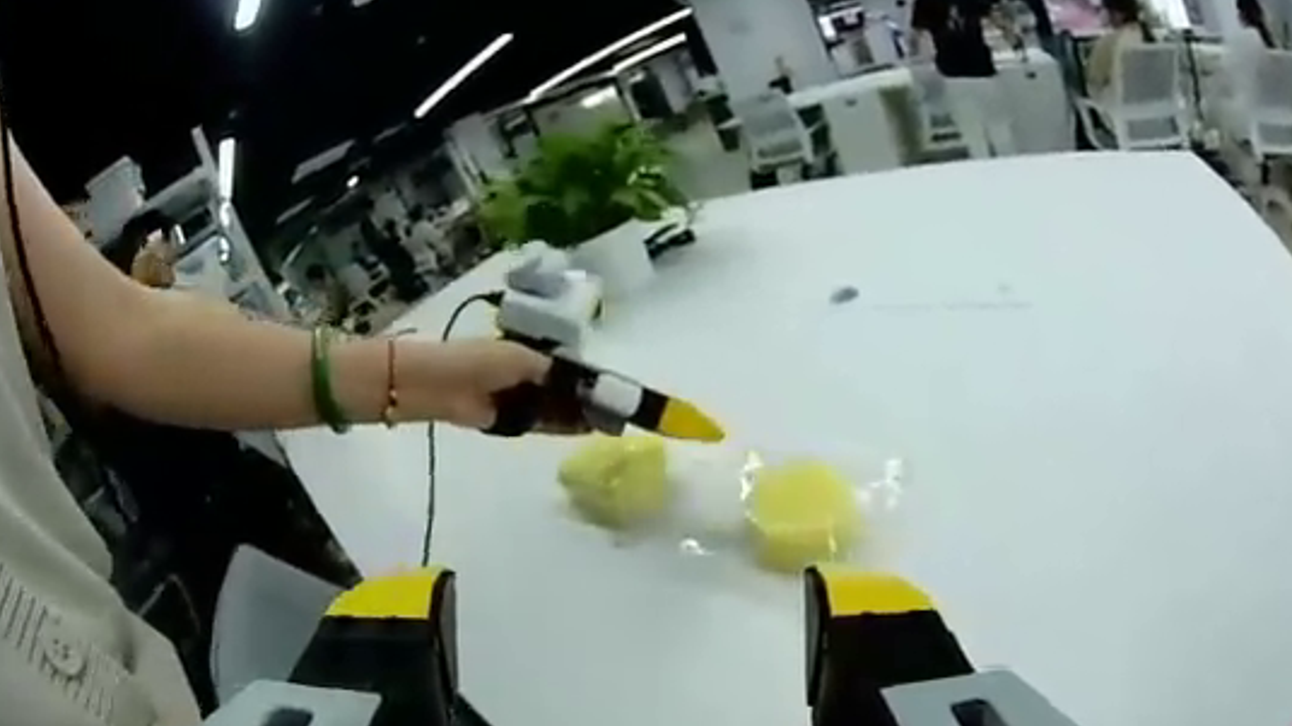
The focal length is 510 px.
Q: the green plant vs the yellow silicone block at (803, 510), which is further away
A: the green plant
Q: how big is the green plant lengthwise
A: roughly 36.8 cm
Q: Could you work out the distance between the green plant at (584, 184) and the yellow silicone block at (803, 510)?
A: roughly 65.8 cm
